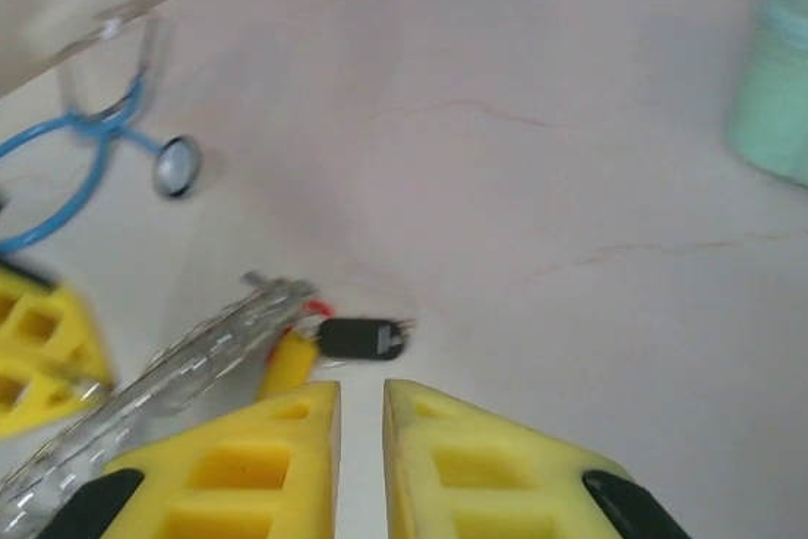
### From the wrist camera, does the yellow-headed key at pixel x=286, y=362 show up left or right of the gripper?
left

### does the black-headed key at pixel x=365, y=337 fall within 15 centimetres of gripper tips
no

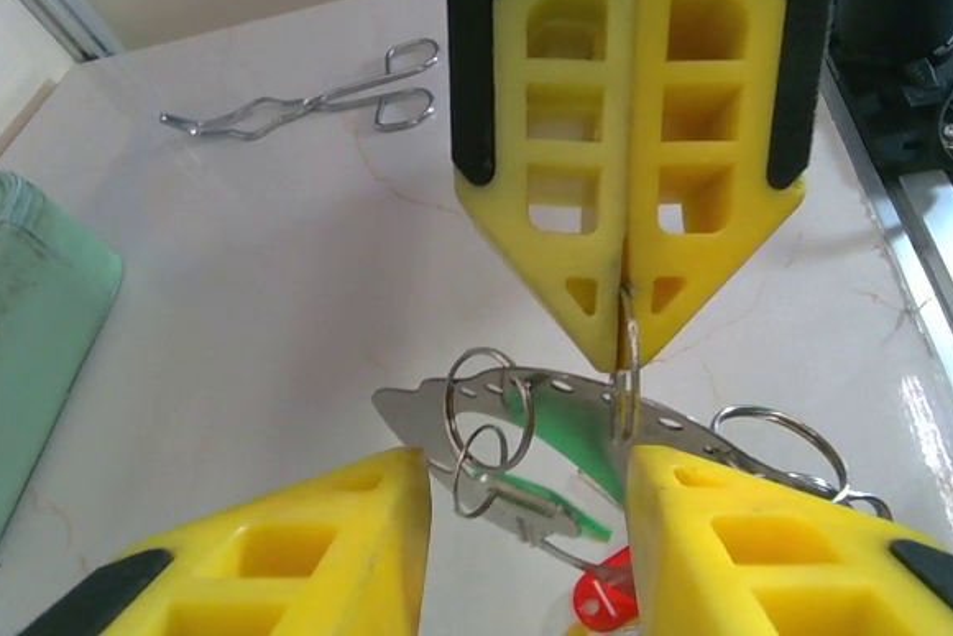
### From the wrist camera, does the red tag at pixel x=602, y=607 show up left or right of the gripper?
right

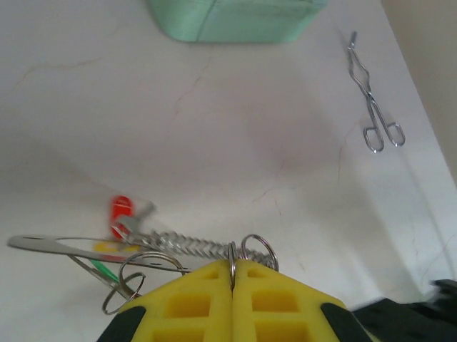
### From the wrist camera, does the keys at pixel x=118, y=214 show up left or right of the gripper?
left

